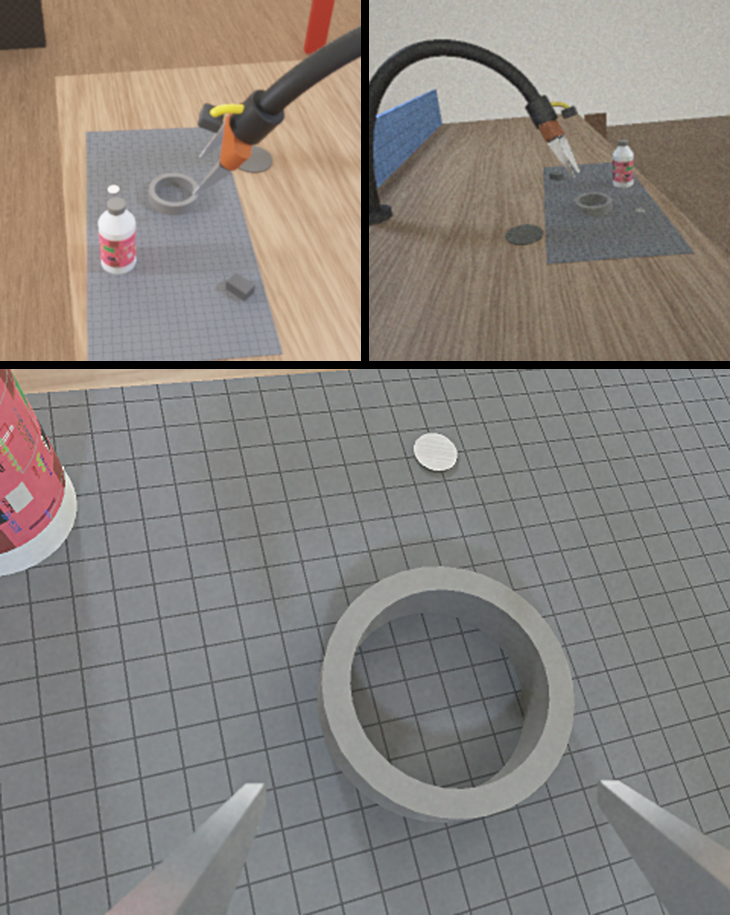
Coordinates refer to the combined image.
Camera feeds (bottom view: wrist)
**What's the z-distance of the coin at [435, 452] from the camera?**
Approximately 0.279 metres.

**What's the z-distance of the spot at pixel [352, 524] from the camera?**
Approximately 0.262 metres.

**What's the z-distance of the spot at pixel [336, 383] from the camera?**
Approximately 0.286 metres.

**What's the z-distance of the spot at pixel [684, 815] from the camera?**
Approximately 0.240 metres.

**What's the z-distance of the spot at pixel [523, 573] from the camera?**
Approximately 0.267 metres.

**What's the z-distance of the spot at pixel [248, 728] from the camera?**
Approximately 0.226 metres.

